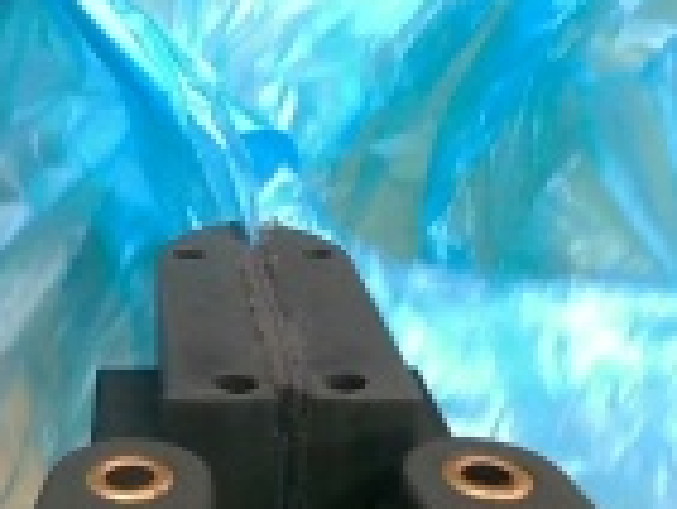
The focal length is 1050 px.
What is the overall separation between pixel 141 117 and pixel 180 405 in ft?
0.281

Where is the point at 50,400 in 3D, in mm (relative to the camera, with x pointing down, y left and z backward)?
(23, 45, -156)

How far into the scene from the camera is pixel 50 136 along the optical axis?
0.534ft

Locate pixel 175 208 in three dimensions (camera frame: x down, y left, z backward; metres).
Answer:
(-0.007, 0.024, -0.151)

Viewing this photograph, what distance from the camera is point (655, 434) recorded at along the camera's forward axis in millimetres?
139

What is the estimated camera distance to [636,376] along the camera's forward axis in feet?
0.474

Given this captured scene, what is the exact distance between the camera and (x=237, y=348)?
0.295 feet

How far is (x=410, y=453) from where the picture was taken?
79 mm

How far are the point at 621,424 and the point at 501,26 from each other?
0.417ft

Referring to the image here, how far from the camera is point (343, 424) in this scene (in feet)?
0.275

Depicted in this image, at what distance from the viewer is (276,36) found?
220mm

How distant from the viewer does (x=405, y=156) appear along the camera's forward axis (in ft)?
0.761

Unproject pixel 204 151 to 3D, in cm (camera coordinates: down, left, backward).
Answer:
(-1.5, 2.0, -14.9)

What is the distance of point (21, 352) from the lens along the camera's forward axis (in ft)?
0.516
